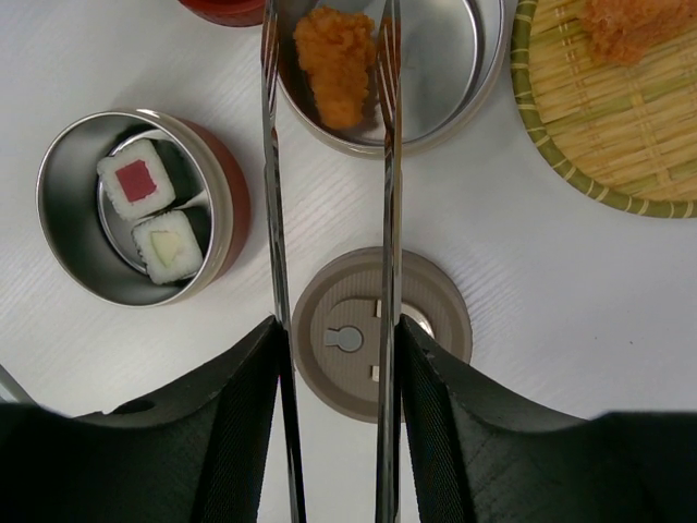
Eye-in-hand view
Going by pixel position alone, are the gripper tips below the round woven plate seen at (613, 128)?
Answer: yes
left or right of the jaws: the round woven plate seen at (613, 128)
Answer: right
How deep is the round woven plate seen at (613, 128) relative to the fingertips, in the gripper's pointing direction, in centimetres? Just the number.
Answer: 12.2
